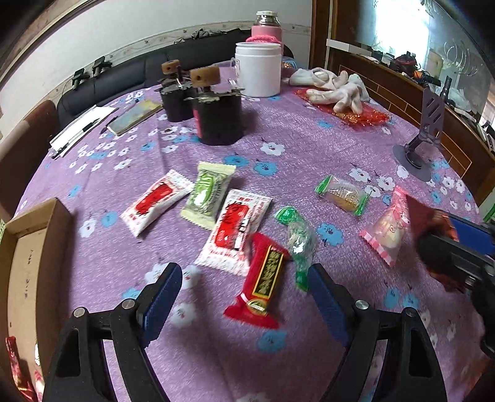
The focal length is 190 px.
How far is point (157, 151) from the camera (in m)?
0.209
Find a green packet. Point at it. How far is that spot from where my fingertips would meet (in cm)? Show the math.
Where the fingertips would meet: pixel (244, 262), depth ≈ 13.1 cm
Green packet: pixel (203, 204), depth ≈ 14.6 cm
Forward = object depth - fingertip depth = 14.6 - 13.1 = 1.5 cm
Right of the fingertips ≈ -3.2 cm
Down from the fingertips ≈ -4.1 cm
Total distance = √(forward² + right² + down²) = √(1.5² + (-3.2)² + (-4.1)²) = 5.4 cm
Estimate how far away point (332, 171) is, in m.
0.185
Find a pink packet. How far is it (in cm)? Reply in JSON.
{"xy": [384, 236], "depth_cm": 12.4}
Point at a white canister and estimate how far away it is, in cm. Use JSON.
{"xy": [258, 62], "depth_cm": 24.1}
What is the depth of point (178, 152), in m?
0.204
